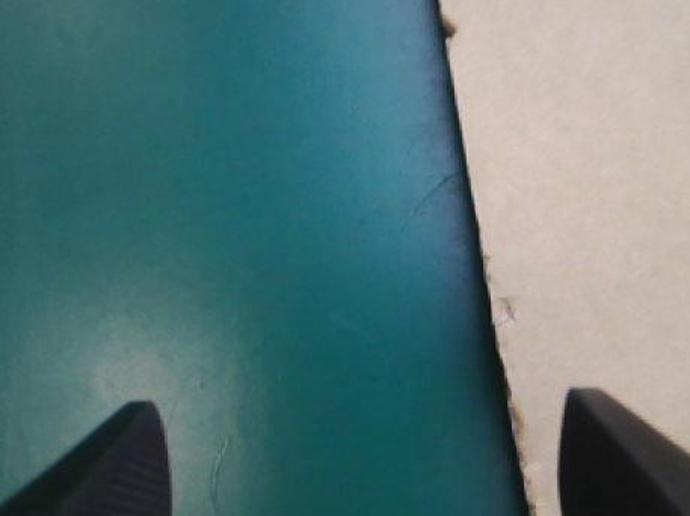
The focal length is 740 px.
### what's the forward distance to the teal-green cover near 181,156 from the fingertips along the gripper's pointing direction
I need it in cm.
14.4 cm

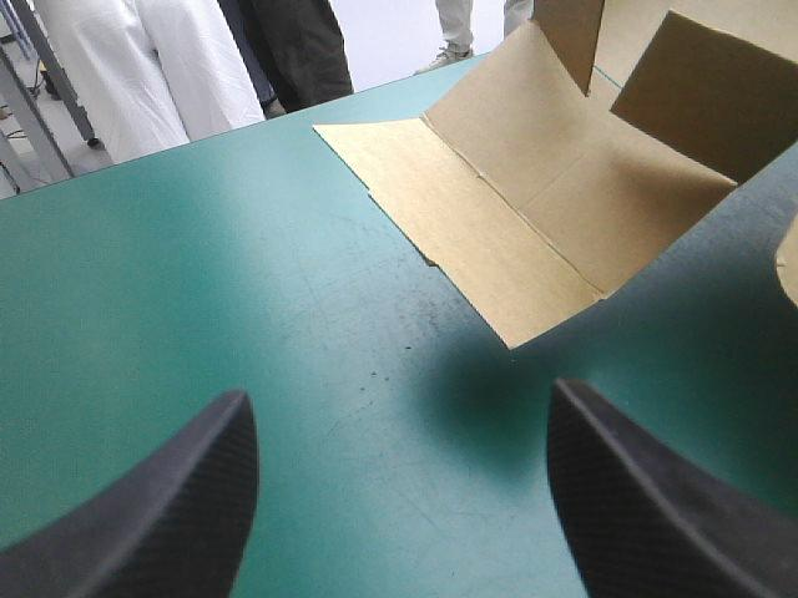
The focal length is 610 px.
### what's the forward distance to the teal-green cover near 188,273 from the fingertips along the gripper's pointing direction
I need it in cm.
38.0 cm

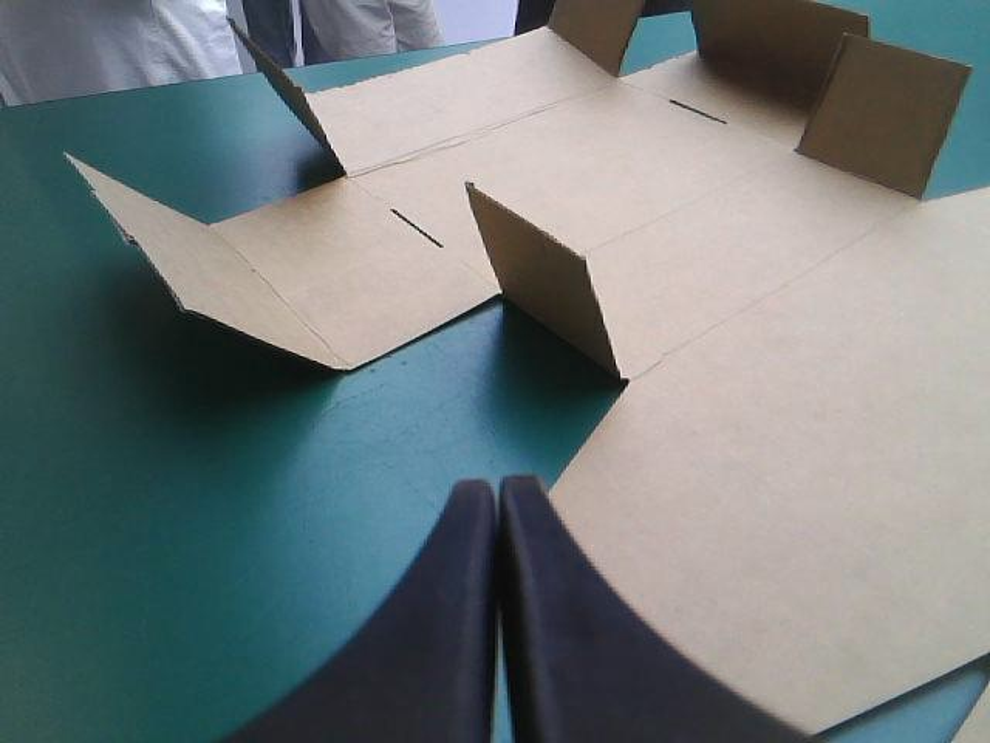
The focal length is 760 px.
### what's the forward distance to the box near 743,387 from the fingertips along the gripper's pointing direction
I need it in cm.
24.3 cm

